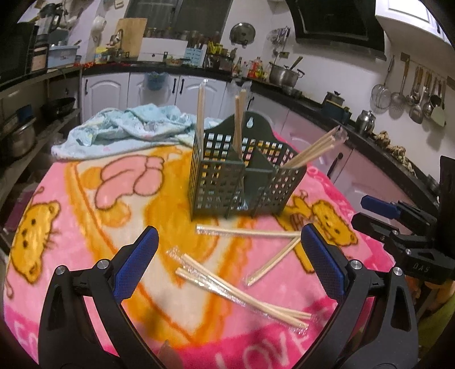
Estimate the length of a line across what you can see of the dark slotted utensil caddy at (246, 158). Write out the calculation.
Physical span ≈ 16.3 cm
Edges: (244, 118), (249, 215)
Span in pixels = √((249 - 244)² + (215 - 118)²) = 97 px
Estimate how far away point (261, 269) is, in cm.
22.2
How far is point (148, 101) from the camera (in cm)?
120.9
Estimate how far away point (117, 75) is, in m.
0.963
